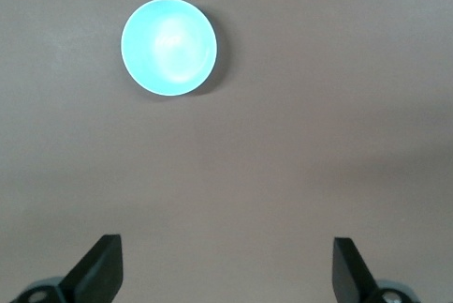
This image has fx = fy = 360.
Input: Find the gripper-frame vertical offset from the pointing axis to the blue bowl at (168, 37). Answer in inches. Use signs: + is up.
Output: 4.9
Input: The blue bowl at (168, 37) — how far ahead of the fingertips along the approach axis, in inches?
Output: 13.6
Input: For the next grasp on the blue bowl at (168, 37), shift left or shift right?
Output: left
